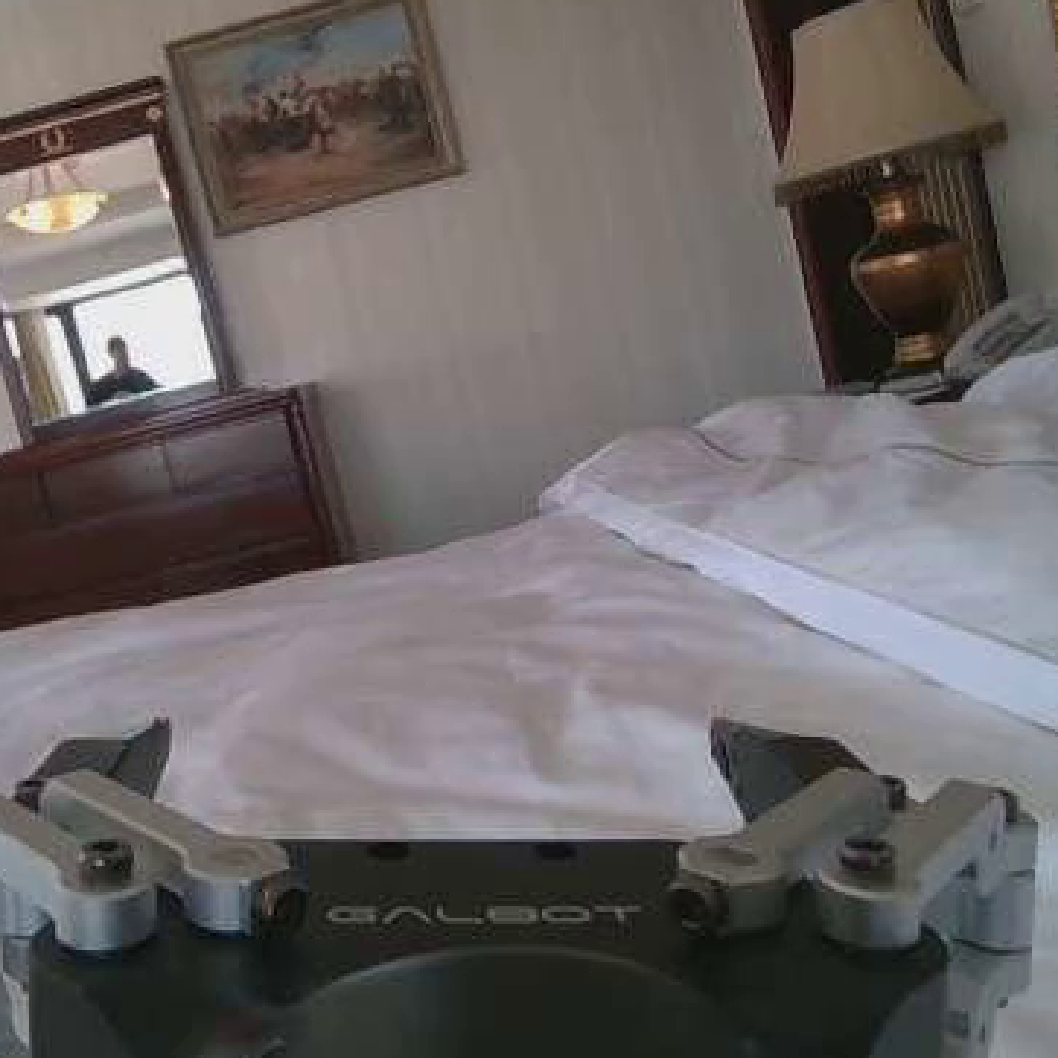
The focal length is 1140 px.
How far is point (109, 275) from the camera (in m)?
3.51
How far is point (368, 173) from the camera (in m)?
3.49
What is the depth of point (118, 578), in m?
3.16
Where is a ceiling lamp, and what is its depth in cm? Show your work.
Pixel: (56, 208)
Edges: (26, 186), (89, 222)
Size in pixels = √((89 − 26)² + (222 − 186)²) = 73 px
True size ≈ 22.2 cm
Distance from the camera = focal length × true size ÷ size in pixels = 1140 × 22.2 ÷ 73 = 346.7 cm
